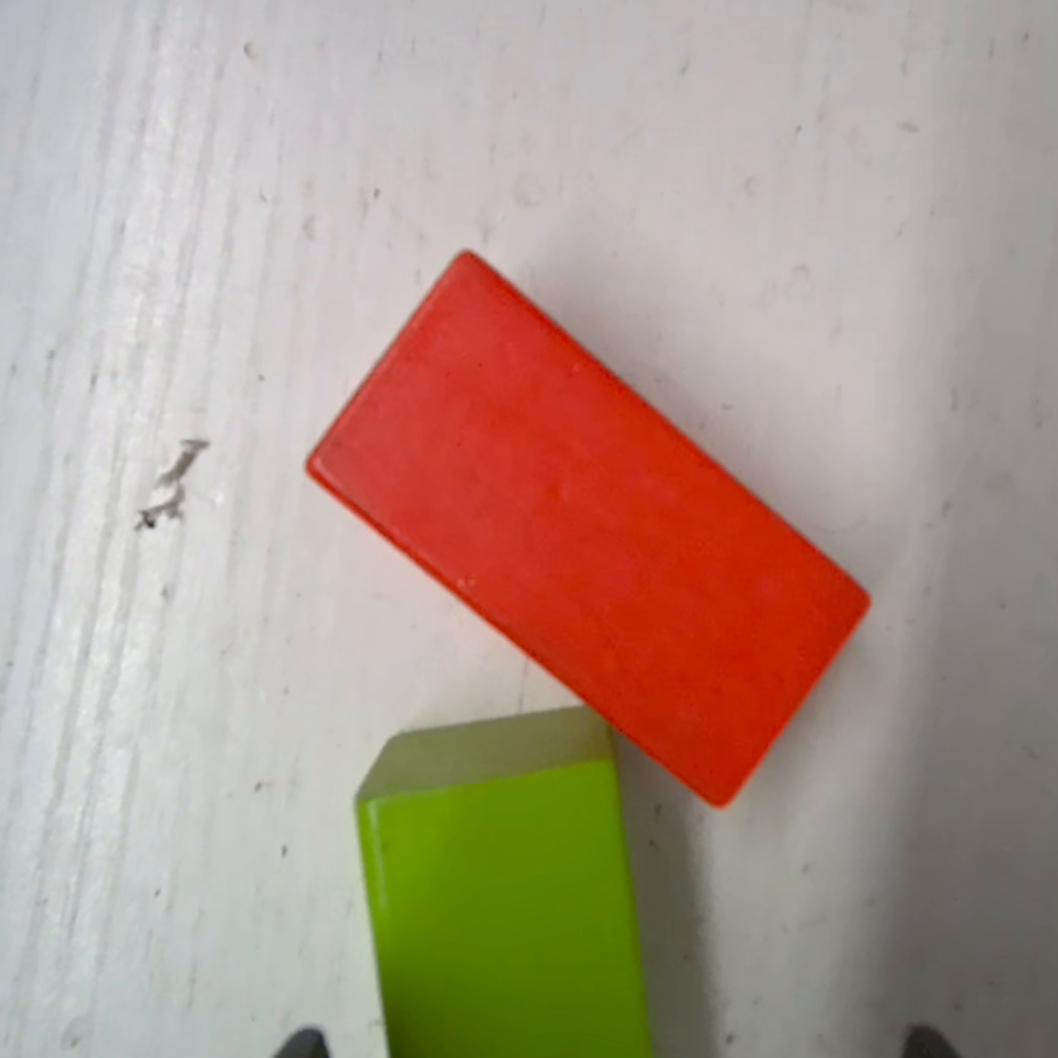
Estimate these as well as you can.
### Hey, how wide's the red wooden brick located at (498,454) (inches)? Tell me briefly.
About 1 in.

### Estimate the actual length of the red wooden brick located at (498,454). Give it in inches. Answer in a sentence.
I'd guess 2 in.

### depth from camera for the green wooden brick located at (498,873)
Give it in inches. Tell me briefly.
Roughly 4 in.

### Quick one: depth of the red wooden brick located at (498,454) (inches)? Tell me briefly.
4 in, roughly.

